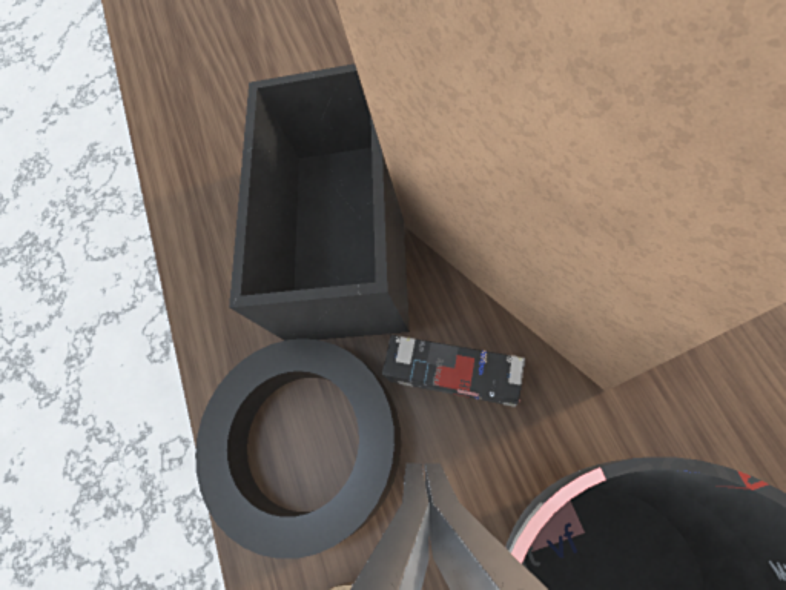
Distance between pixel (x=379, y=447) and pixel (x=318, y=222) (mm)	157 millimetres
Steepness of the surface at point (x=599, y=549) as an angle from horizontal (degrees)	0 degrees
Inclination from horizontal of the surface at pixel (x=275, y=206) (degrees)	90 degrees
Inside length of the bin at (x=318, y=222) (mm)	132 millimetres
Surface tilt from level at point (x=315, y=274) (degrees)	0 degrees
